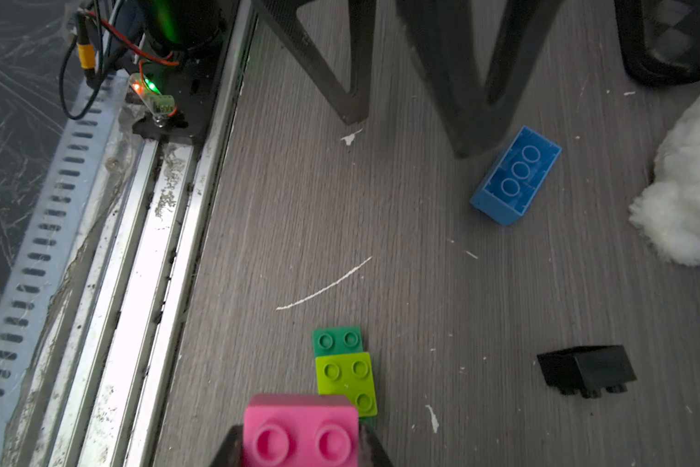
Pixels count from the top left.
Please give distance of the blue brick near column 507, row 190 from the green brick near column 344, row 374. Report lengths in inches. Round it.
7 in
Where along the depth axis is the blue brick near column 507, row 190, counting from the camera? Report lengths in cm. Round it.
23 cm
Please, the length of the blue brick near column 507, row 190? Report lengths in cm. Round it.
7 cm
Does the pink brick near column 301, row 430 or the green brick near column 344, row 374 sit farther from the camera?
the green brick
